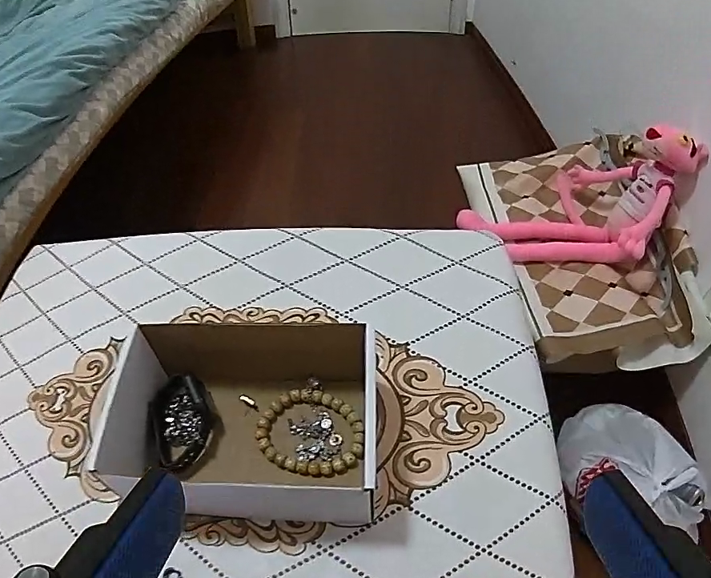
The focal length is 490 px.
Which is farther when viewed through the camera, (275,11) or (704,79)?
(275,11)

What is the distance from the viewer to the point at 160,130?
1631 millimetres

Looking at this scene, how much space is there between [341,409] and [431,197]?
1010 millimetres

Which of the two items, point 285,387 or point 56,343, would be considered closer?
point 285,387

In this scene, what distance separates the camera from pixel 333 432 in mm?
356

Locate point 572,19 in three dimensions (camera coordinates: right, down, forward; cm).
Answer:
(55.9, -73.4, 108.6)

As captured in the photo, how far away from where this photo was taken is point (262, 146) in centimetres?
149.8

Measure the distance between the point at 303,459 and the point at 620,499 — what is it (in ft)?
0.919

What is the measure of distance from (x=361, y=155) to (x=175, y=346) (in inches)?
46.24

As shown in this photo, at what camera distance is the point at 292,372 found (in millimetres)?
378

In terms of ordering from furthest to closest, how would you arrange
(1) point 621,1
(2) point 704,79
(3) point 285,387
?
(1) point 621,1 → (2) point 704,79 → (3) point 285,387

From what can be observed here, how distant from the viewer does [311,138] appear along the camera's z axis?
1.518 m

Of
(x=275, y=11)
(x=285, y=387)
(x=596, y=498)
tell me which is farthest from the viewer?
(x=275, y=11)

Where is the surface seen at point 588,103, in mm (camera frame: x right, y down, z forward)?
(567, -474, 1073)

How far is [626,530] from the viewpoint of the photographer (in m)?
0.080

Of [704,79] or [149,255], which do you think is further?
[704,79]

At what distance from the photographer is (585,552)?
649mm

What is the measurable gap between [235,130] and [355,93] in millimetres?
470

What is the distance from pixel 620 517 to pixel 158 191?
4.797 ft

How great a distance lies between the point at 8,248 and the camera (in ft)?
2.044

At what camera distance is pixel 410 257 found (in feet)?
1.584

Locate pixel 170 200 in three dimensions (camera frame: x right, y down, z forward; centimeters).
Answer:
(-52.7, -25.8, 132.7)

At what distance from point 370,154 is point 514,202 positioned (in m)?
0.650
